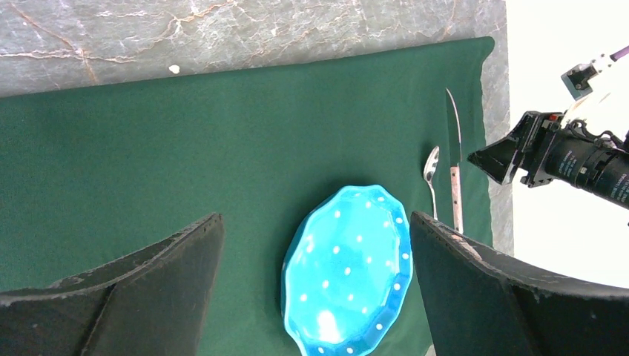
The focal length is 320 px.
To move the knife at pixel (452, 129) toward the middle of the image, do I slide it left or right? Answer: left
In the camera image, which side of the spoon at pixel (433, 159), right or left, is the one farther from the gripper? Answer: right
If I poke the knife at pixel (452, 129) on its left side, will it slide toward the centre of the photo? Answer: no
